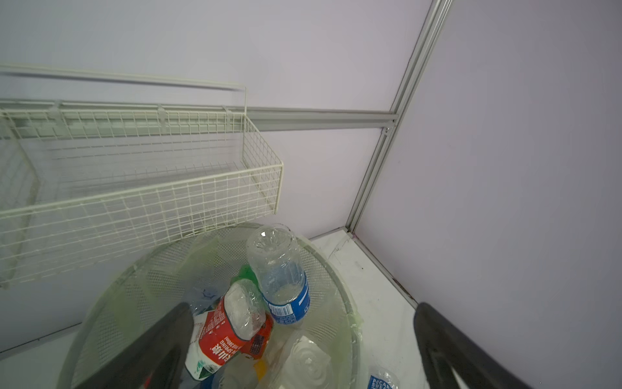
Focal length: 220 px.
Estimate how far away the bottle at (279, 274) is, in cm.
28.0
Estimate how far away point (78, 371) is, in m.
0.18
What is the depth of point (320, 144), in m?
0.54
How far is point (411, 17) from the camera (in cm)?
47.9
